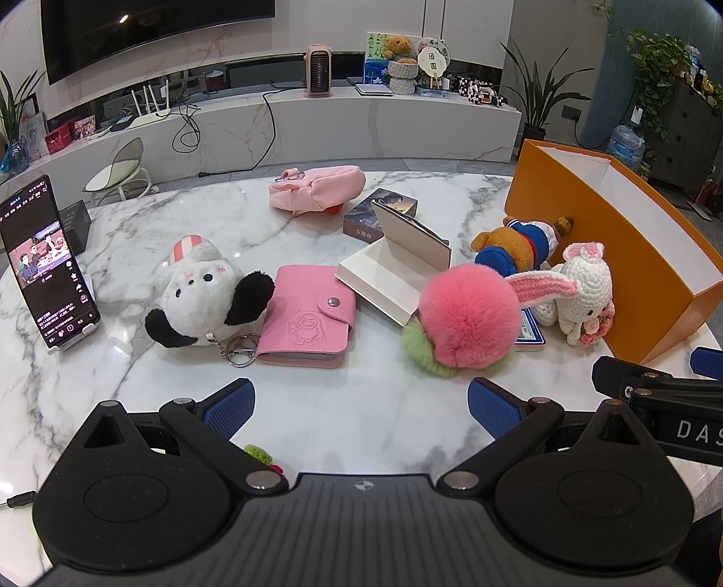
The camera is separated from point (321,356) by 26.7 centimeters.
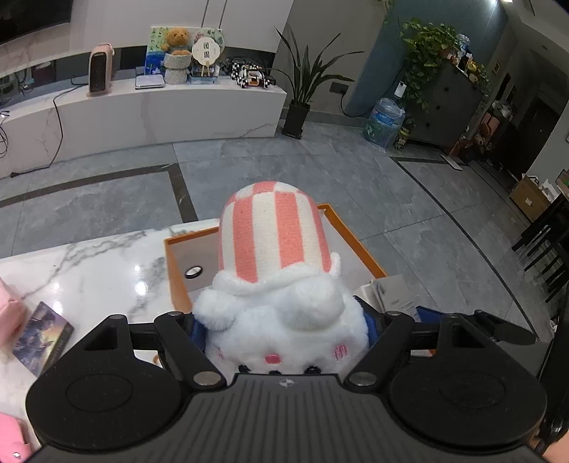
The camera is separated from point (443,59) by 153.6 centimeters.
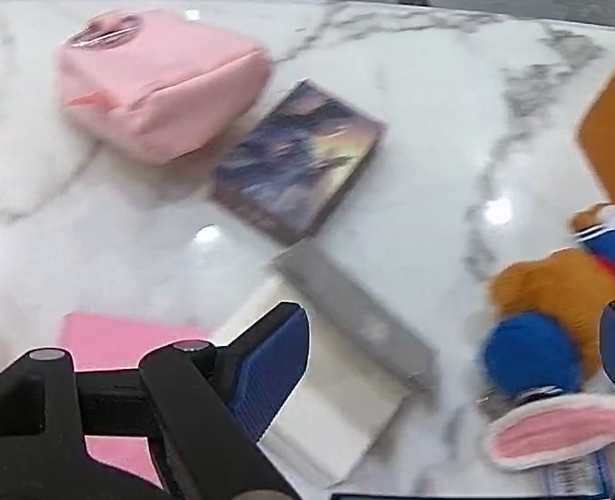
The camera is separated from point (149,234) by 33.3 centimeters.
